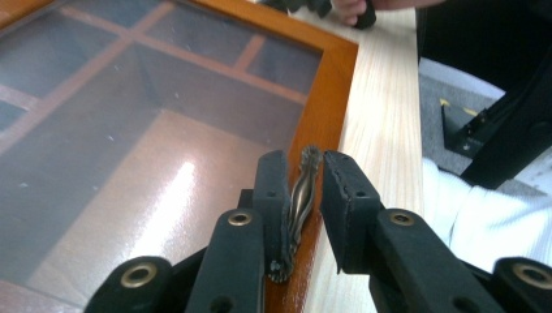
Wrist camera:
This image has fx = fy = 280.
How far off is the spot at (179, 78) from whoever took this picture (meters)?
about 0.194 m
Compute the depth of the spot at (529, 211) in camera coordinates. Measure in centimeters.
about 27.8 cm
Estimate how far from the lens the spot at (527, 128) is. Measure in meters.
about 0.369 m
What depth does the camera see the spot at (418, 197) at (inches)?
about 8.3 in
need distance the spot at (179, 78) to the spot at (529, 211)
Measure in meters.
about 0.345 m
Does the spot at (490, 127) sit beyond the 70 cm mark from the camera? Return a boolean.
true
